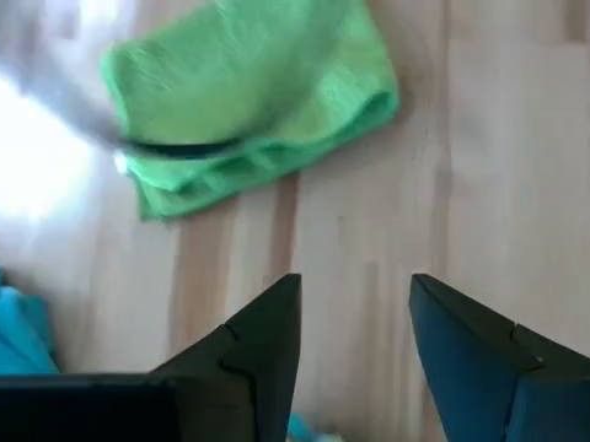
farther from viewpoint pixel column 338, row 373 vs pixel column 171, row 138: Pixel column 171, row 138
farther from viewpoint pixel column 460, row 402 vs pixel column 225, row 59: Pixel column 225, row 59
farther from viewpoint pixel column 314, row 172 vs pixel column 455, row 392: Pixel column 314, row 172
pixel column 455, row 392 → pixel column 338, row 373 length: 17.5 centimeters
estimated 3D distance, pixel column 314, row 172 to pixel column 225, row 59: 11.0 centimeters
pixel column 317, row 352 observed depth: 24.8 centimeters
